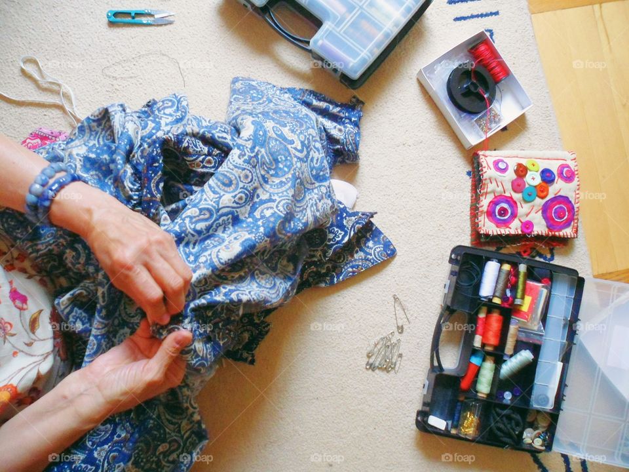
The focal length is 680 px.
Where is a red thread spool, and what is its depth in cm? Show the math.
Position in the image: (490, 60)
Endpoints: (476, 44), (505, 77)
Apparent size = √((505 − 476)² + (77 − 44)²) = 44 px
Actual size ≈ 6.9 cm
Depth = focal length × actual size / apparent size = 680 × 6.9 / 44 = 106.6 cm
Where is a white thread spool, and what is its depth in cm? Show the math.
Position in the image: (489, 278)
Endpoints: (484, 297), (494, 259)
Apparent size = √((494 − 484)² + (297 − 259)²) = 39 px
Actual size ≈ 5.9 cm
Depth = focal length × actual size / apparent size = 680 × 5.9 / 39 = 102.9 cm
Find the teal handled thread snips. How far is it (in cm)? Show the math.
Position in the image: (141, 15)
Endpoints: (107, 16), (174, 20)
Apparent size = √((174 − 107)² + (20 − 16)²) = 67 px
Actual size ≈ 10.8 cm
Depth = focal length × actual size / apparent size = 680 × 10.8 / 67 = 109.6 cm
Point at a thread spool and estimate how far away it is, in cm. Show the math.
Position in the image: (479, 327)
Endpoints: (477, 347), (483, 306)
Apparent size = √((483 − 477)² + (347 − 306)²) = 41 px
Actual size ≈ 6.2 cm
Depth = focal length × actual size / apparent size = 680 × 6.2 / 41 = 102.8 cm
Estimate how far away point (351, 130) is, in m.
1.059
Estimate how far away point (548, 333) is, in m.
1.038
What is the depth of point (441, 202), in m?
1.089
